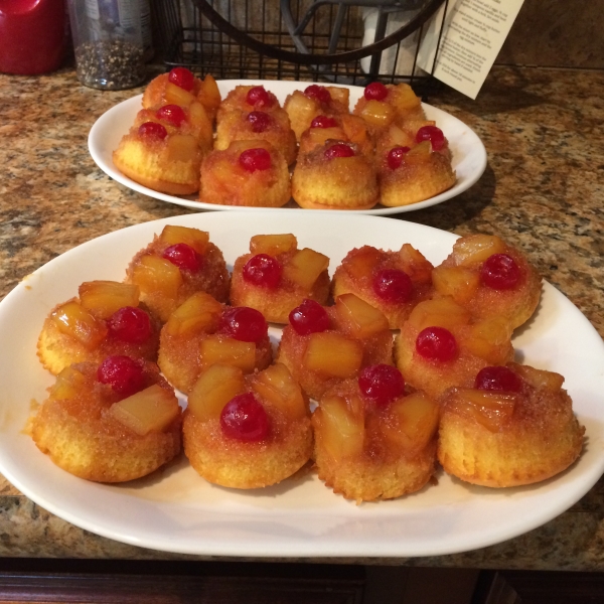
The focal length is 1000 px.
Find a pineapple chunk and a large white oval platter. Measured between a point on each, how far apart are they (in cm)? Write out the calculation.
Pineapple chunk: at (147, 410), depth ≈ 50.3 cm
Large white oval platter: at (128, 110), depth ≈ 80.4 cm
Offset across the image ≈ 21.8 cm
Depth offset = 80.4 − 50.3 = 30.1 cm
Total distance = √(offset across the image² + depth offset²) = √(21.8² + 30.1²) = 37.2 cm
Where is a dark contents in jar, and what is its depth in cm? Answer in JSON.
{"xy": [110, 64], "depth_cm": 89.7}
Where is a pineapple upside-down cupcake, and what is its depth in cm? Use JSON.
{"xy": [109, 420], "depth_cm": 49.9}
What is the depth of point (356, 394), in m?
0.520
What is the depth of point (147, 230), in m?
0.640
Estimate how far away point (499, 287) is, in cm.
59.4
